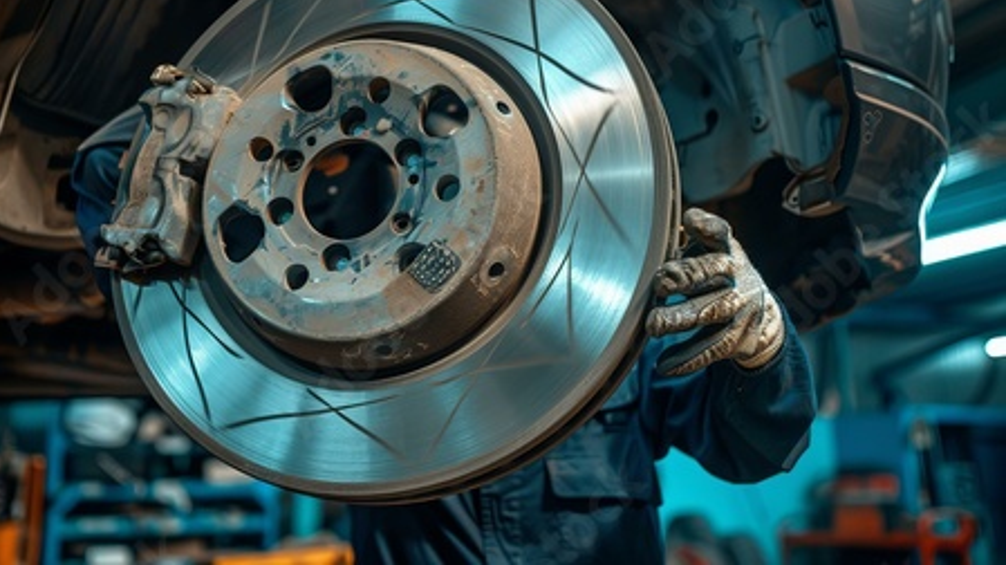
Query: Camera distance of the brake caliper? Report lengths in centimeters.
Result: 99.1cm
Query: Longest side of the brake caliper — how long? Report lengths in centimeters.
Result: 14.5cm
